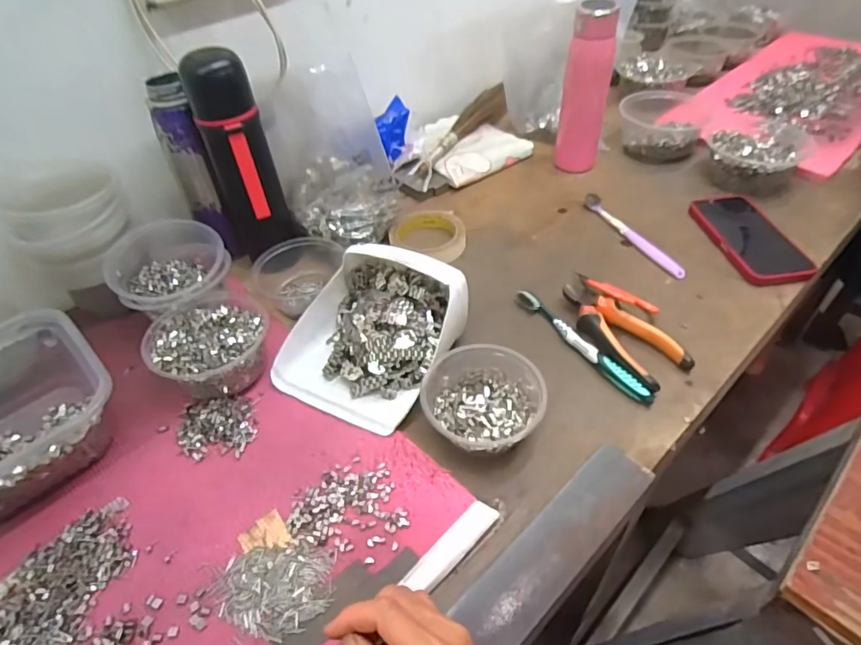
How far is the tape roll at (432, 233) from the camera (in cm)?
67.0
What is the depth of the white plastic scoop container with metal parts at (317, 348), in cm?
51.4
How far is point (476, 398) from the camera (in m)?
0.448
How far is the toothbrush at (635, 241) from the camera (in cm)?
67.4
